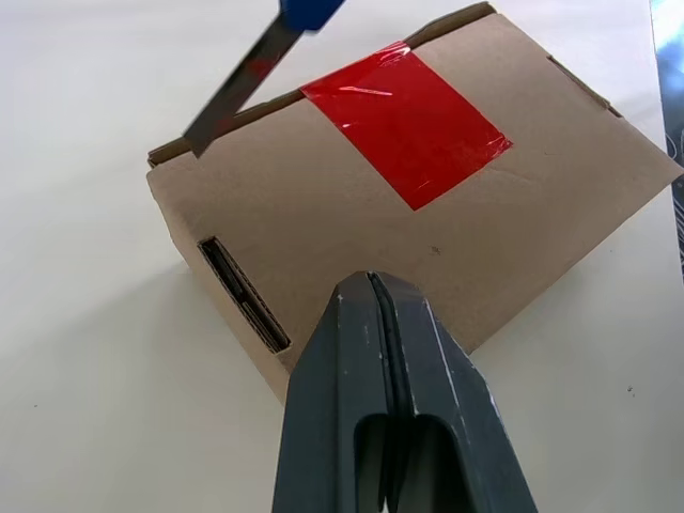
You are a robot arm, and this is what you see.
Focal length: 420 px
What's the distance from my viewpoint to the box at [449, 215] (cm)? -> 11.7cm
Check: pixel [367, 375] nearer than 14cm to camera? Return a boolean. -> True
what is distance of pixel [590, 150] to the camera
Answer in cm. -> 13.3cm
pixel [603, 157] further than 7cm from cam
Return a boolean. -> True
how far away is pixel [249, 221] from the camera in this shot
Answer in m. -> 0.109m
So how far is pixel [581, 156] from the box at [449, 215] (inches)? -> 2.0in
